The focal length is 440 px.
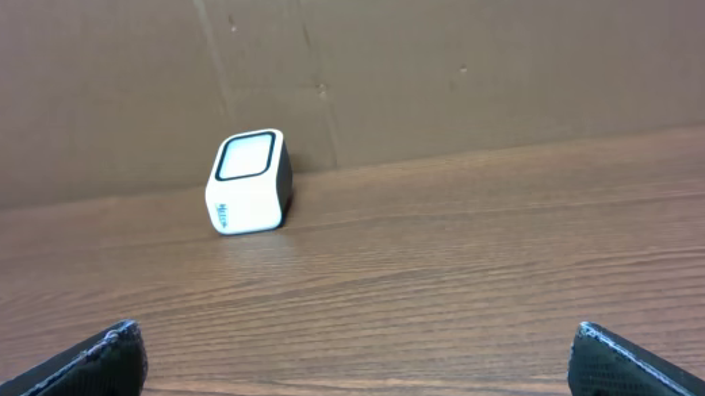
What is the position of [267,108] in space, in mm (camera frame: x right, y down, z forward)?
(-125, -131, 639)

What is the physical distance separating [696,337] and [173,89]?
0.663m

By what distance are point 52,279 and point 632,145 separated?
733 mm

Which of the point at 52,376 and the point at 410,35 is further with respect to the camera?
the point at 410,35

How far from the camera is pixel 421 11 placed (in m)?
0.540

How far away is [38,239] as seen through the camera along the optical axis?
0.649 meters

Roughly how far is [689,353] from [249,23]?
0.574m

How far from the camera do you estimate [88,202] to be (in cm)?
74.7

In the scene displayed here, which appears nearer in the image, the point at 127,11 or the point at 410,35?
the point at 410,35

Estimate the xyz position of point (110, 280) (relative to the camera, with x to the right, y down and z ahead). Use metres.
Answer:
(-0.278, 0.094, 0.505)

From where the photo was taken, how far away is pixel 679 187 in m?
0.439

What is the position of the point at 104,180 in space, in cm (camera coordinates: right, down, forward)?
(-42.9, -3.1, 75.9)

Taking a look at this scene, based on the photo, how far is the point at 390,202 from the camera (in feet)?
1.766

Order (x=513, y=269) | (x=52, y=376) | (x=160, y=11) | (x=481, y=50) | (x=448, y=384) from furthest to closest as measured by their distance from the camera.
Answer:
(x=160, y=11), (x=481, y=50), (x=513, y=269), (x=448, y=384), (x=52, y=376)

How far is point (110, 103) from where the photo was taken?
2.234 feet

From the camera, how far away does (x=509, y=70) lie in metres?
0.557

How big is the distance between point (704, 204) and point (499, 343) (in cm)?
26.2

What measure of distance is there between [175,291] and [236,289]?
0.071m

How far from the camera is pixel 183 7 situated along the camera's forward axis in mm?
588

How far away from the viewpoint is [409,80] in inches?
23.01

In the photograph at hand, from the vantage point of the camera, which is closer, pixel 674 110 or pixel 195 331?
pixel 195 331

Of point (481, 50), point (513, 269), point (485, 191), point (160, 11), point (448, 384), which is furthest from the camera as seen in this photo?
point (160, 11)

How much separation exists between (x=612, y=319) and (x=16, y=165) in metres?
0.923
